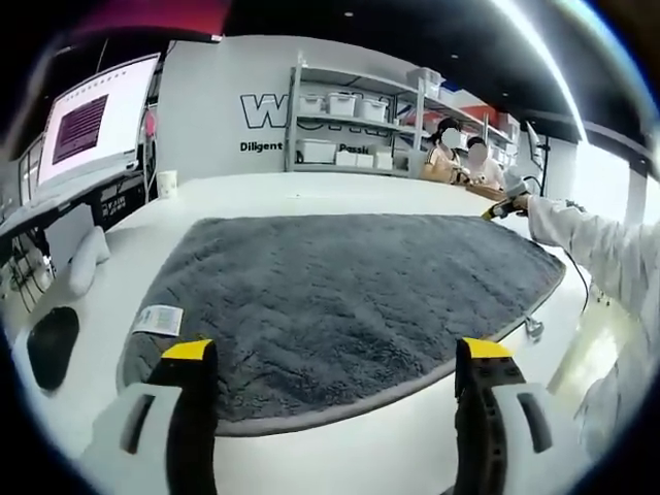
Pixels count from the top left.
Distance of the towel at (340, 299) from the lens?

18.2 cm.

Between the towel at (340, 299) and point (292, 374), how far is it?

8.3 cm.

Please verify whether the lens is less than 70 cm from point (290, 229).

Yes.

Estimate the distance between the camera and point (306, 118).

210.3 cm.

Give me the depth of point (211, 161).

224.1 cm.

please estimate depth for point (176, 357)

7.3 cm.

